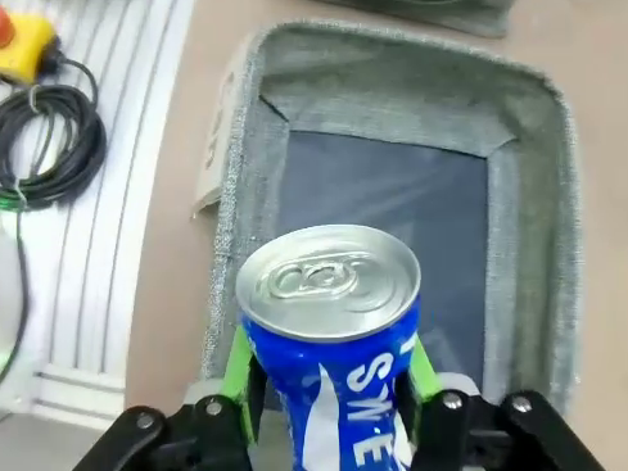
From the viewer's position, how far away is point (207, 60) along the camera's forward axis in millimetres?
346

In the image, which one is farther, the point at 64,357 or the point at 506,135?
the point at 64,357

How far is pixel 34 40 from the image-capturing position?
0.419 metres

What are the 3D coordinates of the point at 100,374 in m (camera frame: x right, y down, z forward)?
(-0.214, 0.141, 0.417)

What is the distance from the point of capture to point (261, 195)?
323 millimetres

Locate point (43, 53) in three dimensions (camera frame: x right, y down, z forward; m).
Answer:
(-0.312, -0.206, 0.437)

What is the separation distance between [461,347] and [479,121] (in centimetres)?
17.6

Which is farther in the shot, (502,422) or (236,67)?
(236,67)

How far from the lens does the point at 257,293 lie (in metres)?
0.114

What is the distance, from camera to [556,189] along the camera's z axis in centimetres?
29.2

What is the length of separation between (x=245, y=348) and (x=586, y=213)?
1.169 feet

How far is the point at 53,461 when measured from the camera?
0.406 m

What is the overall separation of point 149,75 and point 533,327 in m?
0.465

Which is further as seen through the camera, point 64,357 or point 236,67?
point 64,357

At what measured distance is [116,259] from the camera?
0.442 m

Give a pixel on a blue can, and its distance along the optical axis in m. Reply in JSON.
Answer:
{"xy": [331, 349], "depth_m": 0.103}

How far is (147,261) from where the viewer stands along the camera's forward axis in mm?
307

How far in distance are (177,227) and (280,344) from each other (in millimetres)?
227
